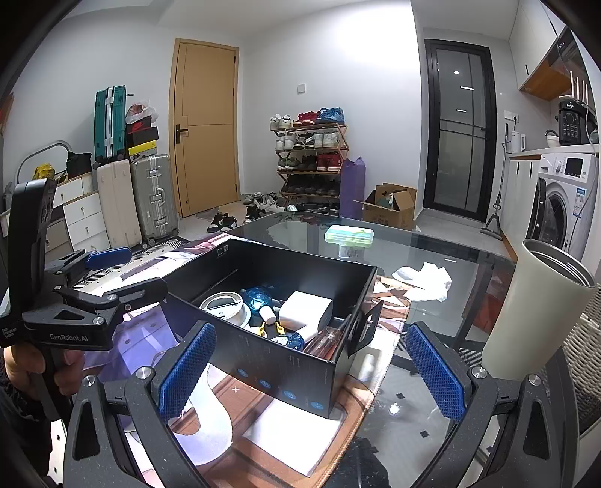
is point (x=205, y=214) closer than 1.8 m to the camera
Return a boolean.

False

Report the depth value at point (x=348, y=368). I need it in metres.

0.17

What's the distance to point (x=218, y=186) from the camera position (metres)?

2.54

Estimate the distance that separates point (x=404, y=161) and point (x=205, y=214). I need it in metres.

2.08

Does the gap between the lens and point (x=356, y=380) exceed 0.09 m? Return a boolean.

True

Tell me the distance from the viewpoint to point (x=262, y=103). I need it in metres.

2.20

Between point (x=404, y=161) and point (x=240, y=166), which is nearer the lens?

point (x=404, y=161)

